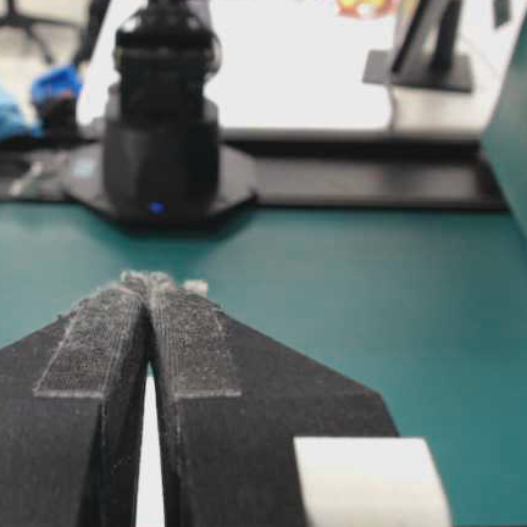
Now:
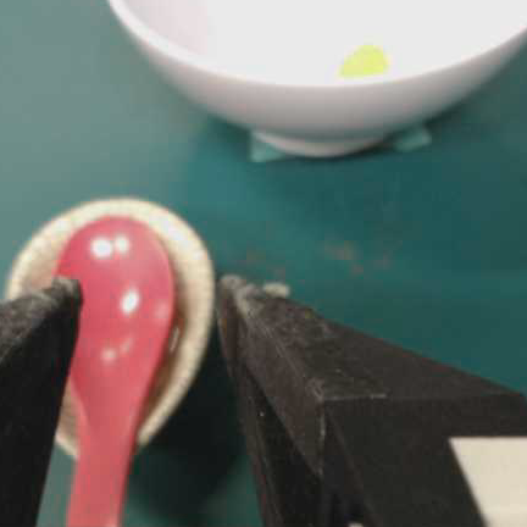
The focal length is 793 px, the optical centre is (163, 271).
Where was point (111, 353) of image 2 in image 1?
out of view
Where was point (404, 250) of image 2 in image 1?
out of view
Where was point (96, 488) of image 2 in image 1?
out of view
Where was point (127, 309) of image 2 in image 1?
out of view
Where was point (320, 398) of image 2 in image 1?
on the gripper
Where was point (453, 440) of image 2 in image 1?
on the gripper
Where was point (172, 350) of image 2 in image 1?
out of view
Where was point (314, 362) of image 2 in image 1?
on the gripper
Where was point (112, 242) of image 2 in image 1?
out of view
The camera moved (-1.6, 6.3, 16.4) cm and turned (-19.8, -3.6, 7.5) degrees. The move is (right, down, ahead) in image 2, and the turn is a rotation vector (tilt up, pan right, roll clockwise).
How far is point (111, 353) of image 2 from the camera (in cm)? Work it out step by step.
Match in image 1: out of view, so can't triangulate
Estimated depth: about 22.3 cm
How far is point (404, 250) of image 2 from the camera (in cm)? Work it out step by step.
Match in image 1: out of view, so can't triangulate
Estimated depth: about 27.1 cm
